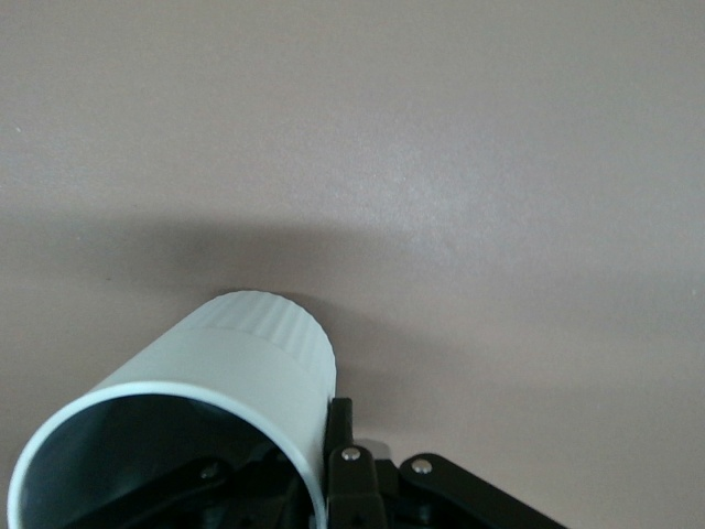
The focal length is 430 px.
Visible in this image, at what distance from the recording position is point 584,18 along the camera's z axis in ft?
0.619

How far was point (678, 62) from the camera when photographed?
0.193 m

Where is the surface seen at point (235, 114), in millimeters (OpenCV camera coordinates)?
(-53, -67, 186)

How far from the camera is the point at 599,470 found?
21.5cm

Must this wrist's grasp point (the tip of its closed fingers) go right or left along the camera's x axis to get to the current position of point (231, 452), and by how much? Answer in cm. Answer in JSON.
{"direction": "left", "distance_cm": 4.3}

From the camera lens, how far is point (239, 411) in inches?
4.30

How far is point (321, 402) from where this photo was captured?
145mm

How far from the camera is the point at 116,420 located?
151mm

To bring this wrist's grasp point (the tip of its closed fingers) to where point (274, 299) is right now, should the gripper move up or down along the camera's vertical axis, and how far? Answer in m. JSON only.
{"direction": "up", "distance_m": 0.045}

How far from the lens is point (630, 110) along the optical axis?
0.639 ft

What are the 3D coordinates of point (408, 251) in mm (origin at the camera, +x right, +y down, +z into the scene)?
(24, -7, 197)

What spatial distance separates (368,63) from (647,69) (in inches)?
5.03

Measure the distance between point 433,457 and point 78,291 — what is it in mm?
171

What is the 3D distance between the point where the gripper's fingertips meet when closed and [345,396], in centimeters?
4.0

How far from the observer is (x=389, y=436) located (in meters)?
0.207

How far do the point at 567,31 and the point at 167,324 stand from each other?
0.736ft

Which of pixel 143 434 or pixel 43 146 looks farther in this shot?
pixel 43 146

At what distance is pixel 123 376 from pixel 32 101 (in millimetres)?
142

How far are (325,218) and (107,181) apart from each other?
97mm

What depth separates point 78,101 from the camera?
0.182 m

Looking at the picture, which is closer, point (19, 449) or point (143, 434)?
point (143, 434)

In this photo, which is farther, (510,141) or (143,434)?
(510,141)

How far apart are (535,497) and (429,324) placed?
108 mm

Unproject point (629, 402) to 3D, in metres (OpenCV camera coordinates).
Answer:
(0.137, 0.068, 0.212)

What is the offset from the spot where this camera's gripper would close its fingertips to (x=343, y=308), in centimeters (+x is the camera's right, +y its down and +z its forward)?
(0.5, -4.0, 3.5)
